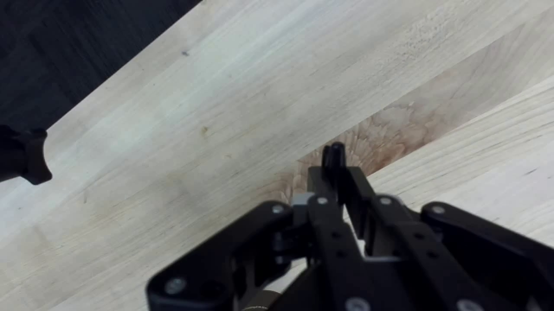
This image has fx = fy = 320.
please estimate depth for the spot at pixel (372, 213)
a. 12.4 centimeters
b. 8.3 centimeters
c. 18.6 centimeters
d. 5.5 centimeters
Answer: a. 12.4 centimeters
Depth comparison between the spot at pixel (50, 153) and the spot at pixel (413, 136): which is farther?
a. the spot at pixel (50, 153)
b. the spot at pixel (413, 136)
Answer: a. the spot at pixel (50, 153)
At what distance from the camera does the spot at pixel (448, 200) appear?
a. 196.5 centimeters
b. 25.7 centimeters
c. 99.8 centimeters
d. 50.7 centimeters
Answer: b. 25.7 centimeters
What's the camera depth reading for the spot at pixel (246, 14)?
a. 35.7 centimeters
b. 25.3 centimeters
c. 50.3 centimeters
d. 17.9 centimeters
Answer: b. 25.3 centimeters
